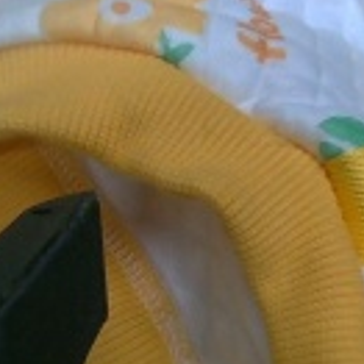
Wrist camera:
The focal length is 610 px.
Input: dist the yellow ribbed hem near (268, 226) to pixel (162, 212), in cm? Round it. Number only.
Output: 3
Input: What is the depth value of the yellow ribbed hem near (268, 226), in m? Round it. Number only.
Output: 0.10
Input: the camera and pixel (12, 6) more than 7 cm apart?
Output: Yep.
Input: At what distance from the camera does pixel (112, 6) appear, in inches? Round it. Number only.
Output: 4
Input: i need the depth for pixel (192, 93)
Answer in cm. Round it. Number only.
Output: 10
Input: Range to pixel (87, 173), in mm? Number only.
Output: 116
